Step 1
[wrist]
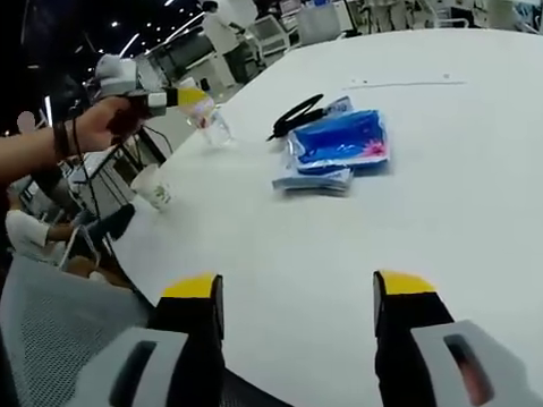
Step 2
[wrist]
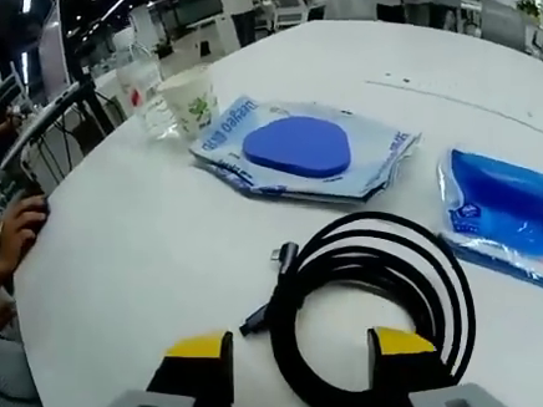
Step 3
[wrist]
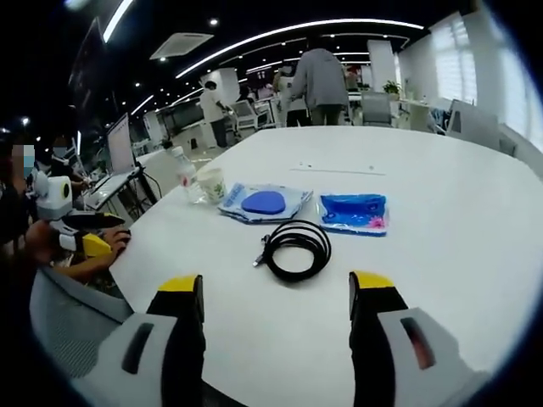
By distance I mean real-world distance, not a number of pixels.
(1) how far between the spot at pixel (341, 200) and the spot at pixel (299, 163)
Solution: roughly 0.302 meters
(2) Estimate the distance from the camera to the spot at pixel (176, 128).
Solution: Roughly 4.735 meters from the viewpoint.
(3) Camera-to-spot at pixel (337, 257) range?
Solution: Maybe 0.271 meters.
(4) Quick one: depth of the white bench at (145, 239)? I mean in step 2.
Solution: The depth is 0.226 meters.
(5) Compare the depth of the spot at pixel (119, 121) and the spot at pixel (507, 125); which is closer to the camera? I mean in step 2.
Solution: The spot at pixel (507, 125) is the nearer one.
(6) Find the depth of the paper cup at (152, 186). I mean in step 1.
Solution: I'd estimate 0.433 meters.
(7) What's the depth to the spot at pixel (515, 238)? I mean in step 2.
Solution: It's about 0.122 meters away.
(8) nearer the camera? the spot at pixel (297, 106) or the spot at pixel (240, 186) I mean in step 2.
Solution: The spot at pixel (240, 186) is in front.
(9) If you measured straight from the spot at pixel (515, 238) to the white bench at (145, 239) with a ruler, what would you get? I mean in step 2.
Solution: 0.306 meters or so.
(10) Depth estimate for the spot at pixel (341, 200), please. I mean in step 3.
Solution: About 0.332 meters from the camera.
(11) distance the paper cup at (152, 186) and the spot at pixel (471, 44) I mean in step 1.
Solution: Around 0.964 meters.
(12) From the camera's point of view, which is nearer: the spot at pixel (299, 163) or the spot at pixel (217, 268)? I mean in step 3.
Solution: The spot at pixel (217, 268) sits closer.
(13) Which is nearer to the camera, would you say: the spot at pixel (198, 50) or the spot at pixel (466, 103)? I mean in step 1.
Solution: The spot at pixel (466, 103) is closer to the camera.
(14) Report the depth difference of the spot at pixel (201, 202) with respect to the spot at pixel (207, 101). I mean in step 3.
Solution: My estimate is -2.627 meters.
